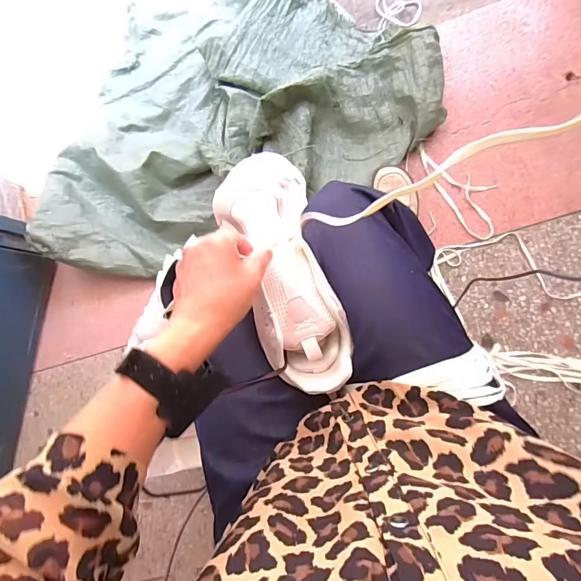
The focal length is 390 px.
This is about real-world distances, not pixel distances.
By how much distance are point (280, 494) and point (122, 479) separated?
0.380 ft

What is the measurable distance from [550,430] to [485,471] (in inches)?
26.70

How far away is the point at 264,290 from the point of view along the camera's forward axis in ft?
1.294

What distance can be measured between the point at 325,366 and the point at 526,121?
2.569 feet

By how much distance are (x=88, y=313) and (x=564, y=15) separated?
4.374 feet

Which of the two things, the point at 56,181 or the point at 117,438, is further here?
the point at 56,181

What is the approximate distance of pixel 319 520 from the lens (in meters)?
0.267

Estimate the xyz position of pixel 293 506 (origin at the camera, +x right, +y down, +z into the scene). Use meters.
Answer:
(0.002, 0.155, 0.279)

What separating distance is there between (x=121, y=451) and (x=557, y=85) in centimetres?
107.1

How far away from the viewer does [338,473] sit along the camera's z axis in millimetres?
324

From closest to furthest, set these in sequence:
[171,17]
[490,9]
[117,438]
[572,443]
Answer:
1. [117,438]
2. [572,443]
3. [490,9]
4. [171,17]

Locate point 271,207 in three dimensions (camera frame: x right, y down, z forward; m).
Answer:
(-0.021, -0.089, 0.417)

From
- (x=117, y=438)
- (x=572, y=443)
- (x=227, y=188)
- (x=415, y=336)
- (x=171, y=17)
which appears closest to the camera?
(x=117, y=438)

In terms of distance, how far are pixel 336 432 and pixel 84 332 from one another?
2.909 feet

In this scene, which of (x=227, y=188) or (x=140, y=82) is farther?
(x=140, y=82)

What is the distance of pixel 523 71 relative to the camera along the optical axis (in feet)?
2.835

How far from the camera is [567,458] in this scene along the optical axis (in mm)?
262

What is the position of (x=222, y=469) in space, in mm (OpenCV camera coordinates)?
(-71, 188, 410)

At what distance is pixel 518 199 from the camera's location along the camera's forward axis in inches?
33.09

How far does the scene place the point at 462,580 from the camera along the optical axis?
17.8 cm

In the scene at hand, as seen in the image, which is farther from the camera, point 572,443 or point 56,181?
point 56,181

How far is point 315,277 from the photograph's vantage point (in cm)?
39.9

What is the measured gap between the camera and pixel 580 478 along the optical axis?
0.801ft
